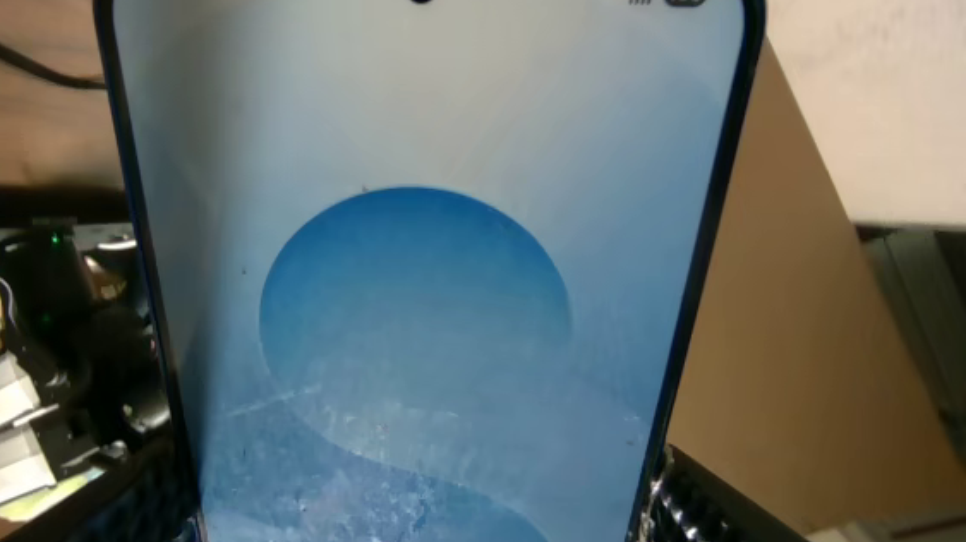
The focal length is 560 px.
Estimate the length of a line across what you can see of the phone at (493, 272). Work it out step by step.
Real size ≈ 7.8 cm
Edge pixels: (146, 272), (704, 272)
Size in the image = 704 - 146 = 558 px
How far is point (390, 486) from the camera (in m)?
0.090
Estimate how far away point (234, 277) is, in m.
0.078
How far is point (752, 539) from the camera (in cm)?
6.3
